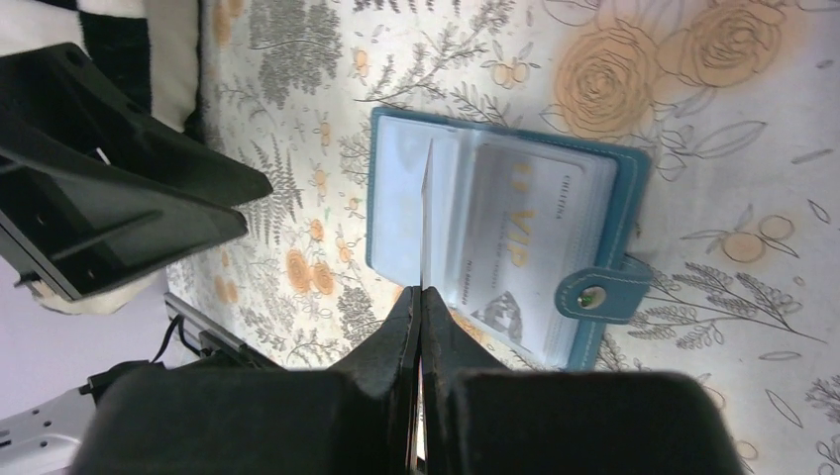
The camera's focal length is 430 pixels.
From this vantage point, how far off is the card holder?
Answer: 14.4 cm
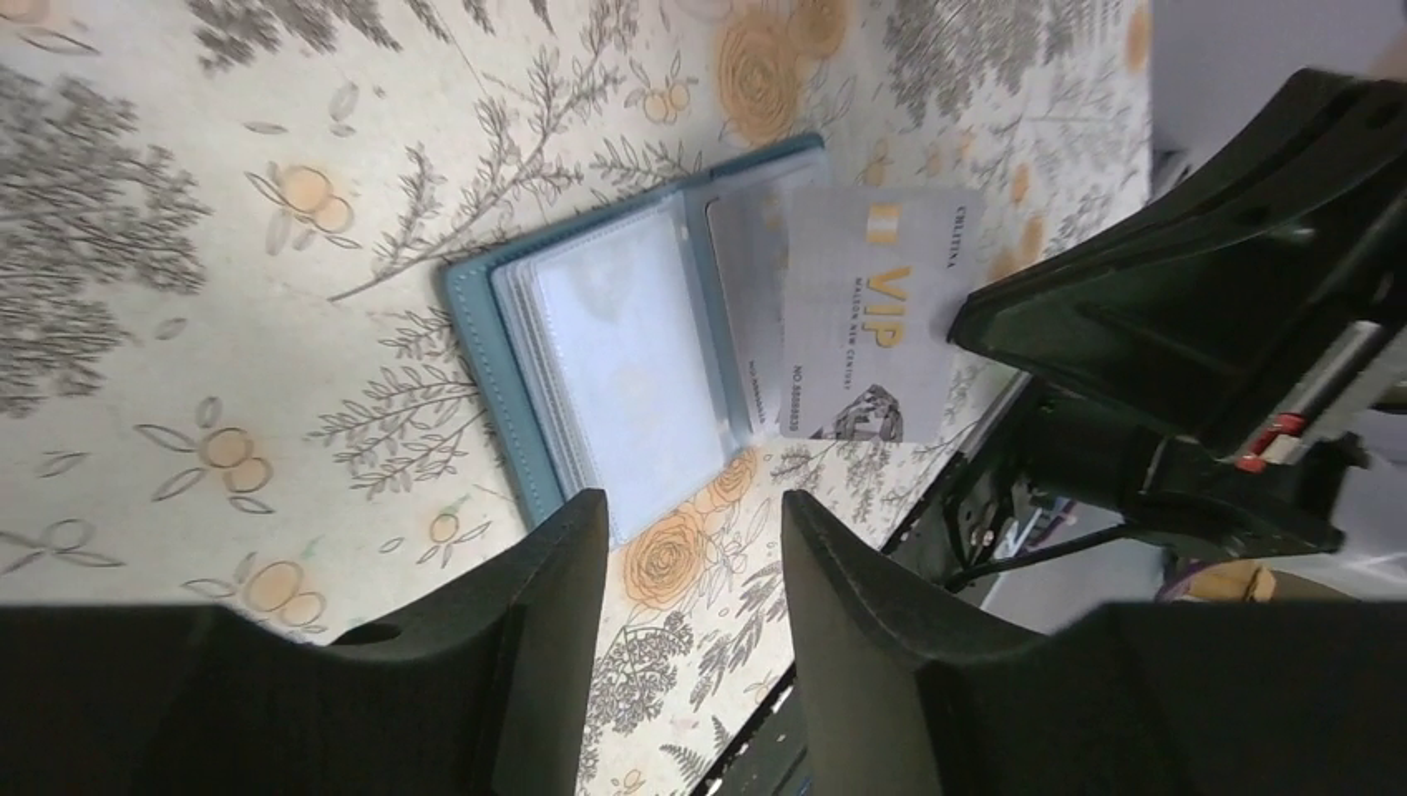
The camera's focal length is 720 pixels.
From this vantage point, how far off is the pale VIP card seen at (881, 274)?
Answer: 21.2 cm
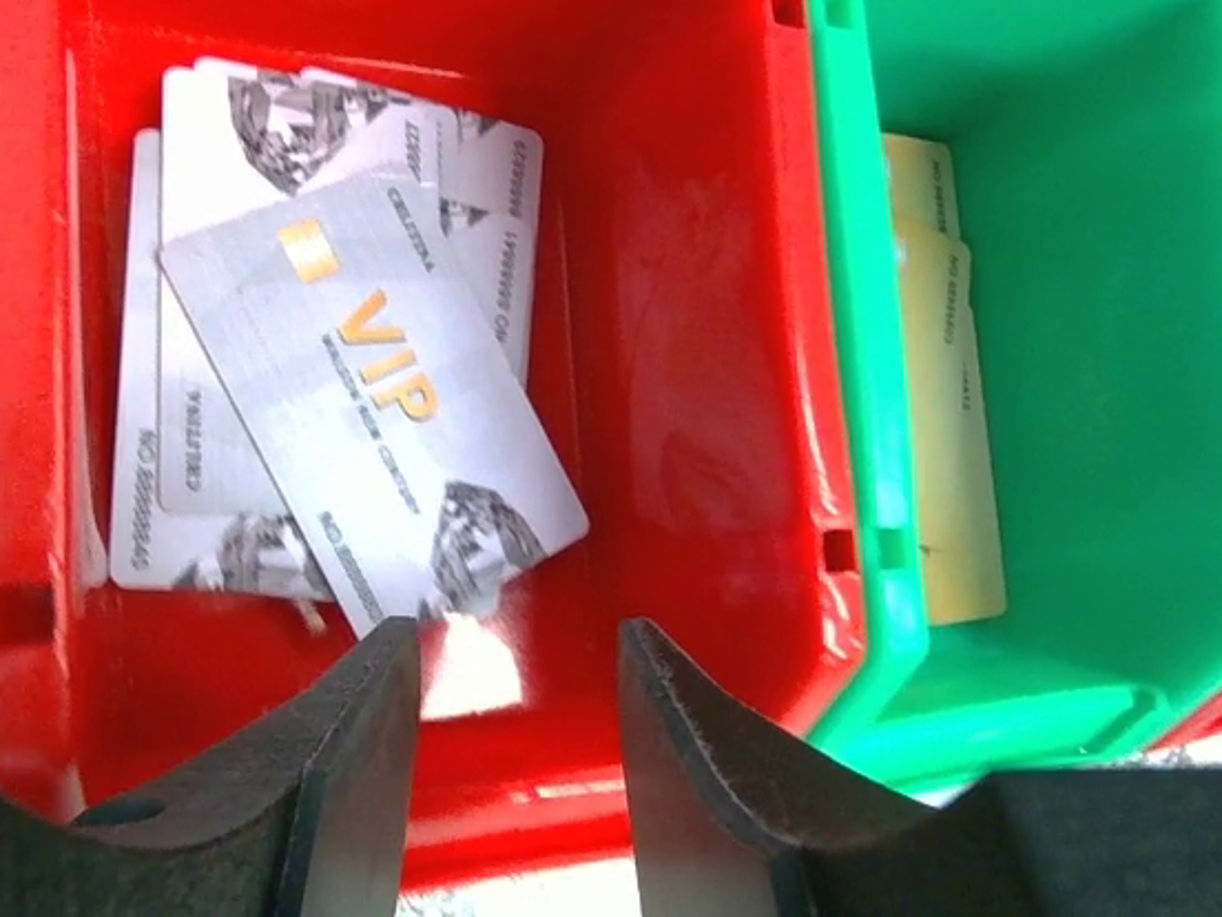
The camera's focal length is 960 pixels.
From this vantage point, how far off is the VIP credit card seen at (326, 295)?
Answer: 18.7 cm
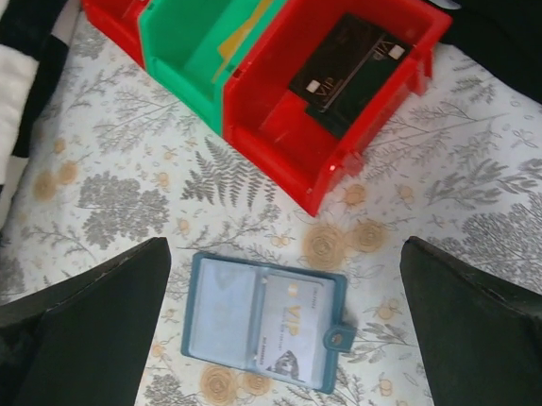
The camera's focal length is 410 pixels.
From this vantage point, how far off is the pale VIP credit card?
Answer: 36.5 cm
